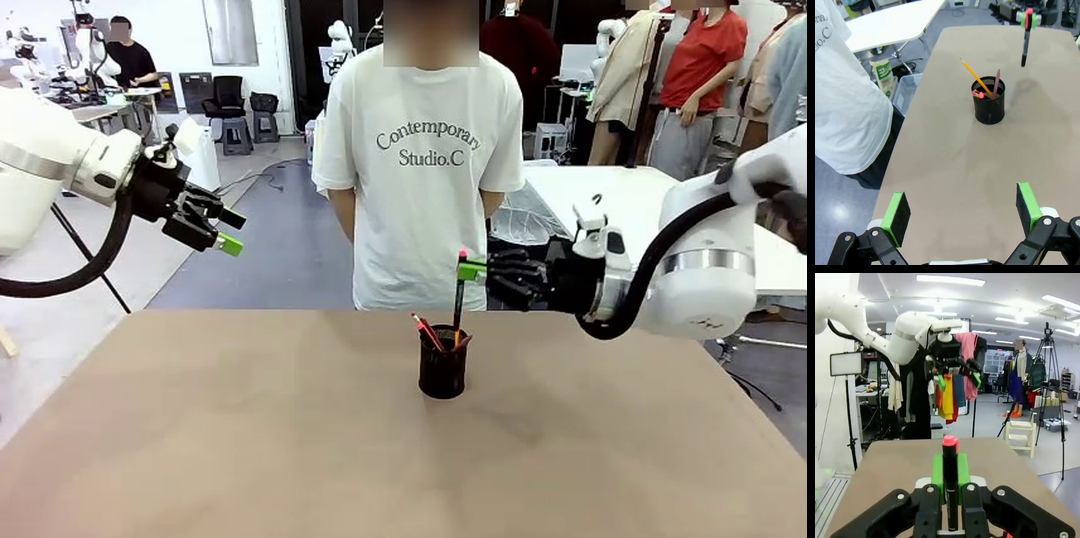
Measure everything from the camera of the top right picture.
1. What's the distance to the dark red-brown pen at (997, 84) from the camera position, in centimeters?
46.4
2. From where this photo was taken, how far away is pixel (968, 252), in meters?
0.365
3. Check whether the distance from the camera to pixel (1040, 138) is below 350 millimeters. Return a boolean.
false
